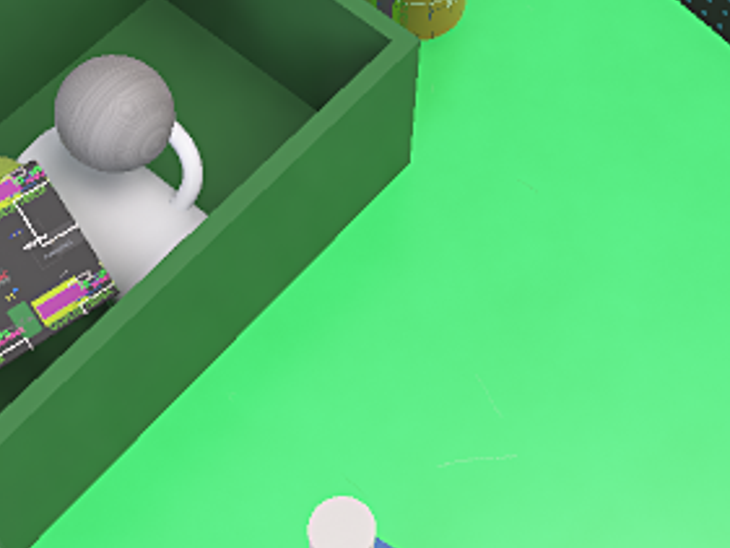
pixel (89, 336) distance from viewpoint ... 642 mm
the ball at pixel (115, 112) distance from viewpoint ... 675 mm
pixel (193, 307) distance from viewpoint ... 697 mm
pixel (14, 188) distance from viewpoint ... 661 mm
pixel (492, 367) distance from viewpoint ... 768 mm
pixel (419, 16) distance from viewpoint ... 834 mm
